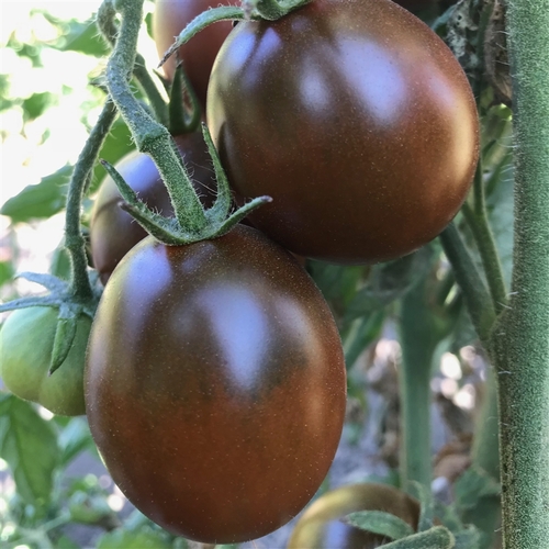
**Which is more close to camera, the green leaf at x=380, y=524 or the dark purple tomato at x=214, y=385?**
The dark purple tomato.

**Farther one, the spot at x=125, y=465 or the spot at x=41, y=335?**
The spot at x=41, y=335.

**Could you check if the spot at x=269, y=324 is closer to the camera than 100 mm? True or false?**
False.

